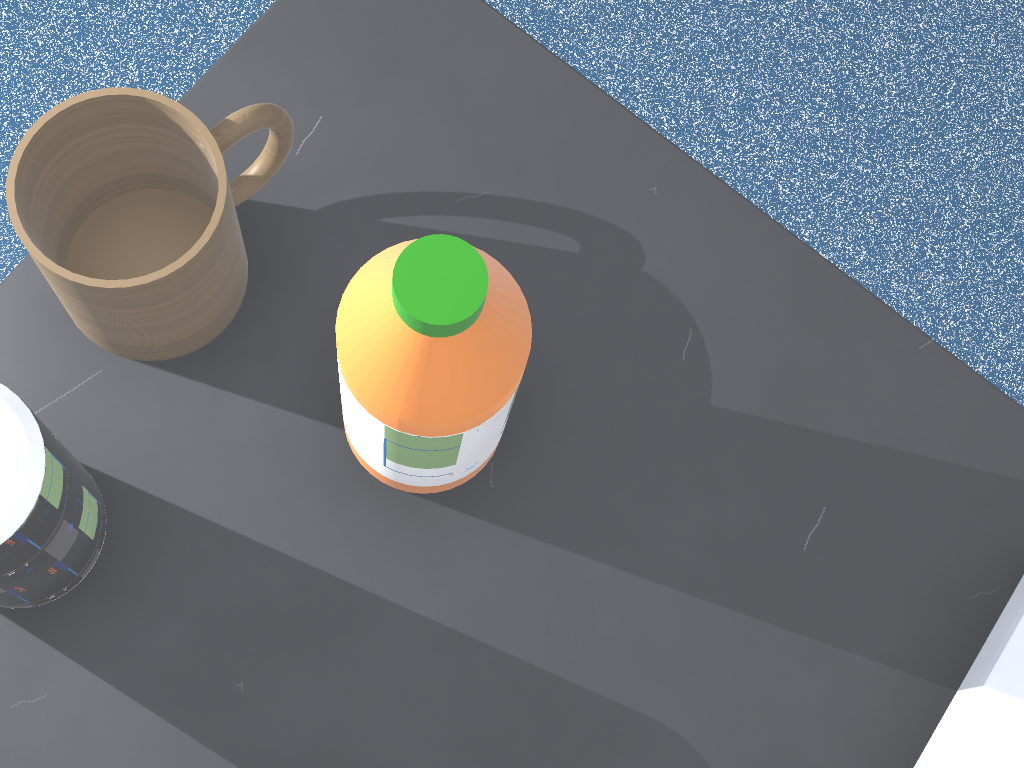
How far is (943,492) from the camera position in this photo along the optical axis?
2.072 feet

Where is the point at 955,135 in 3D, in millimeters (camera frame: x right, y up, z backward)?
(433, 243, -1428)

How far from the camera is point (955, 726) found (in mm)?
583

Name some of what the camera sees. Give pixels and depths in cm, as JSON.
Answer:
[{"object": "mug", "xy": [140, 215], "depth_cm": 62.8}]

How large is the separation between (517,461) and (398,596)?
7.6 centimetres

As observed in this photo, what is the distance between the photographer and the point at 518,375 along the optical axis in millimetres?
502

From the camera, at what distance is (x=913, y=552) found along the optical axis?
2.044ft

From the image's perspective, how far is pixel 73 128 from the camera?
558 mm

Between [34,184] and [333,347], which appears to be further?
[333,347]

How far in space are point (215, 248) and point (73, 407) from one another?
111mm

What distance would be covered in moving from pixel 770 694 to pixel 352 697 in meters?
0.171

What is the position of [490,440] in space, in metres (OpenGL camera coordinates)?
(-0.008, -0.022, -0.562)

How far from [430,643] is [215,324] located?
0.522 feet

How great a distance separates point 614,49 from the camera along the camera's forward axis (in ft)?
4.657

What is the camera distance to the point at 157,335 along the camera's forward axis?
0.584m

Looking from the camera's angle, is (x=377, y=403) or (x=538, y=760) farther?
(x=538, y=760)

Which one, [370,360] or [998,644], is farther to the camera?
[998,644]

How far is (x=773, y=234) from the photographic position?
2.154 feet
